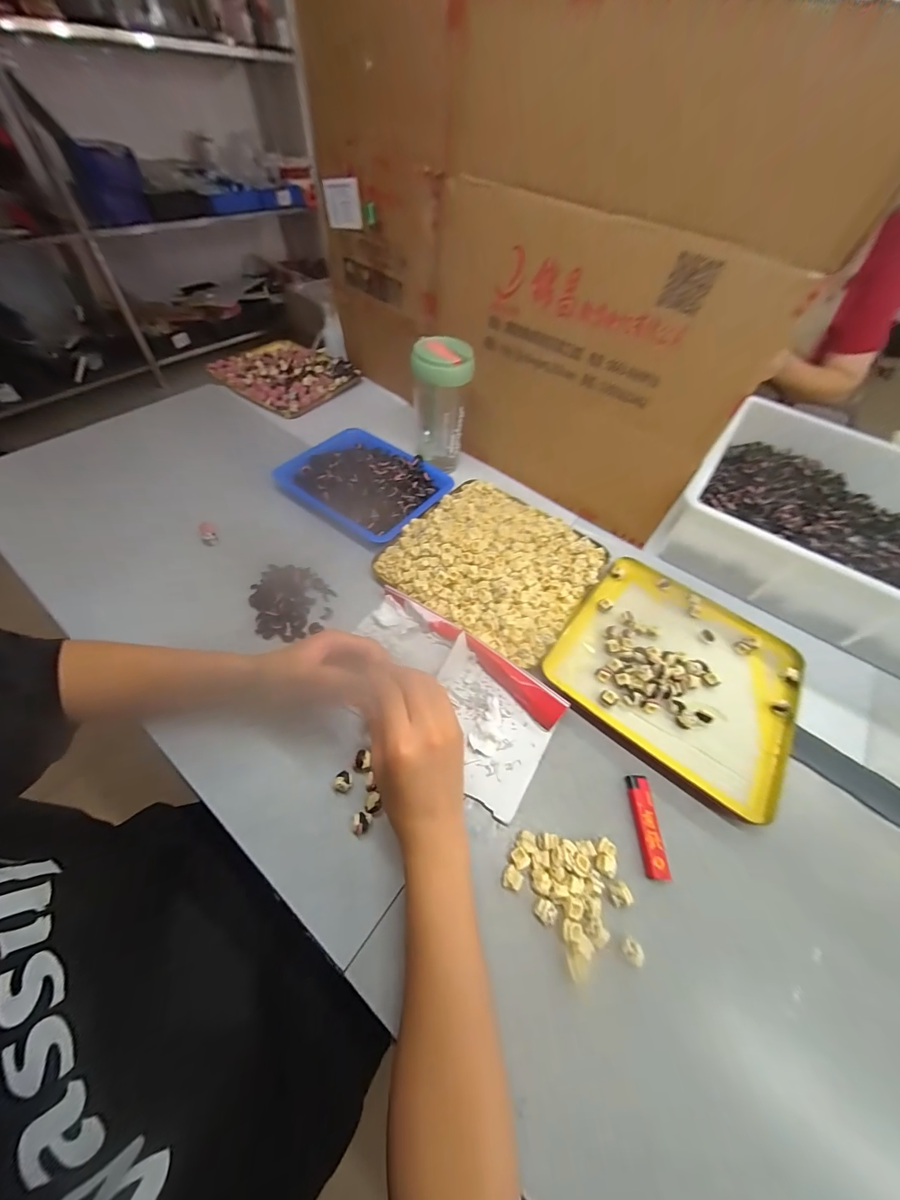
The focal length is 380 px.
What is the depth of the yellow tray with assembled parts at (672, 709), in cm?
42.8
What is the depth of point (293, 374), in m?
0.730
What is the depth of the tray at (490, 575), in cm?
49.0
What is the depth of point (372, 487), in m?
0.542
